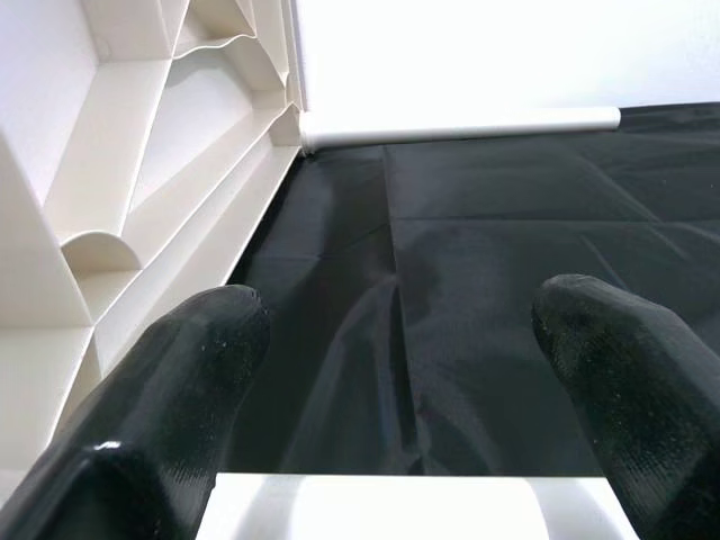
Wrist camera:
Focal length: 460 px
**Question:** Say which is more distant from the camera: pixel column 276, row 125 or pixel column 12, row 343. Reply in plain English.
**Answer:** Comparing pixel column 12, row 343 and pixel column 276, row 125, the more distant object is pixel column 276, row 125.

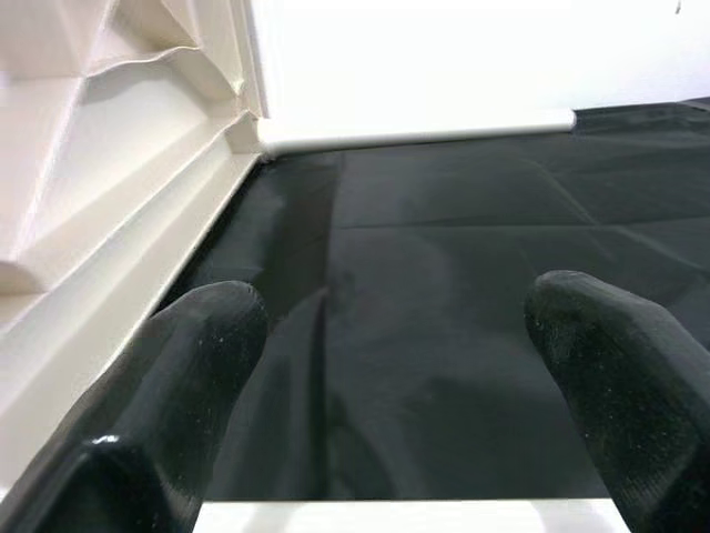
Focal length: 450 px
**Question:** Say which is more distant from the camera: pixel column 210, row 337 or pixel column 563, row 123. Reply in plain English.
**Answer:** Comparing pixel column 563, row 123 and pixel column 210, row 337, the more distant object is pixel column 563, row 123.

